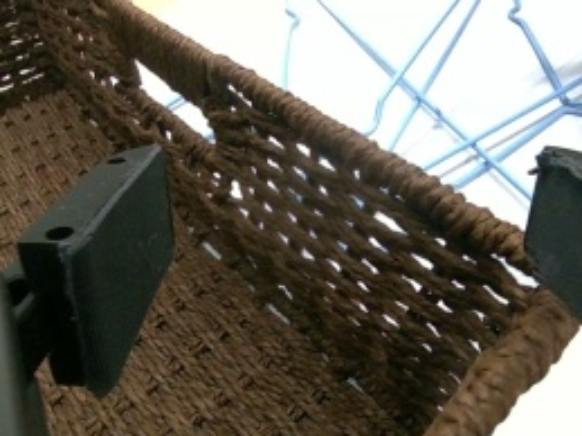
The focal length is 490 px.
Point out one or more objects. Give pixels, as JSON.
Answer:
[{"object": "hangers", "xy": [526, 73]}]

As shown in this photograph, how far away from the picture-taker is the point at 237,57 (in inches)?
16.16

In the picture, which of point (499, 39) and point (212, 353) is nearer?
point (212, 353)

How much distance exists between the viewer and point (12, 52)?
0.354 metres

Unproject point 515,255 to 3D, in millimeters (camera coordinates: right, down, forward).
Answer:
(53, 9, 112)

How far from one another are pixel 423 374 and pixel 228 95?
12.5 centimetres

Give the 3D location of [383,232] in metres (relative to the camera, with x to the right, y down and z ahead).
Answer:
(0.029, 0.005, 0.149)

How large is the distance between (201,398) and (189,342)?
0.092 ft

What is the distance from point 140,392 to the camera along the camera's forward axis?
211 millimetres

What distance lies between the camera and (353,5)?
47.3 cm

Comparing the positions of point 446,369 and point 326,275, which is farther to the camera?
point 326,275

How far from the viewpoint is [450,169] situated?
308mm

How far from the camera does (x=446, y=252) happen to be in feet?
0.433

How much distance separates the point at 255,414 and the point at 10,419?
0.165 meters

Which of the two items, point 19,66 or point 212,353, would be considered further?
point 19,66

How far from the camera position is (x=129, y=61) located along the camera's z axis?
0.254 metres

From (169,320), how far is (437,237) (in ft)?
0.481

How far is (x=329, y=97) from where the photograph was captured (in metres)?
0.366
